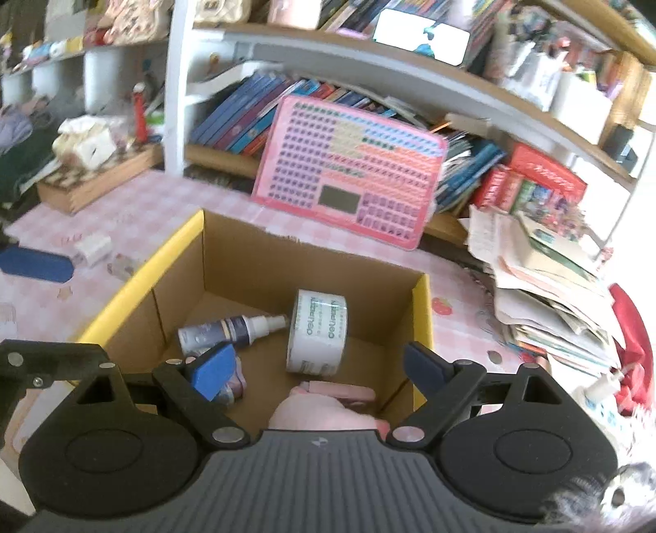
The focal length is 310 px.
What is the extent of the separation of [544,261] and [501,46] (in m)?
0.36

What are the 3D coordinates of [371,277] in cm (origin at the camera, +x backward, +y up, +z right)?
(-30.0, -0.4, 5.3)

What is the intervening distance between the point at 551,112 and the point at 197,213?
0.56 meters

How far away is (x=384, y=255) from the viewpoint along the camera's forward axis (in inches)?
20.20

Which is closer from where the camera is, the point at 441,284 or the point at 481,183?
the point at 441,284

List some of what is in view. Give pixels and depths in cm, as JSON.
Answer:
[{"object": "spray bottle", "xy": [230, 330], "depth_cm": 29.5}, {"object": "tape roll", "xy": [318, 332], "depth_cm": 26.2}, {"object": "small white block", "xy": [92, 248], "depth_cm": 34.7}]

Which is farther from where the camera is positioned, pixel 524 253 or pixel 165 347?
pixel 524 253

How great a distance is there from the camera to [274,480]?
0.04 meters

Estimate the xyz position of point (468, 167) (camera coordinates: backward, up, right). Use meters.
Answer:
(-0.527, 0.208, 0.296)

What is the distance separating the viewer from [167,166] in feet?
1.95

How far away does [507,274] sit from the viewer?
0.38m

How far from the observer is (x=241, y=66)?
477 mm

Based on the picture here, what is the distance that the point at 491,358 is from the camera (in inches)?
14.74

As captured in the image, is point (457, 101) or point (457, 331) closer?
point (457, 331)

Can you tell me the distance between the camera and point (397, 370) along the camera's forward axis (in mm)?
266

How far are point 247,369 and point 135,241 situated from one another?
28.1 centimetres

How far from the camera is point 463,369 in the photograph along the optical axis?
9.0cm

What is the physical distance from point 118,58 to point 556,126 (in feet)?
3.74
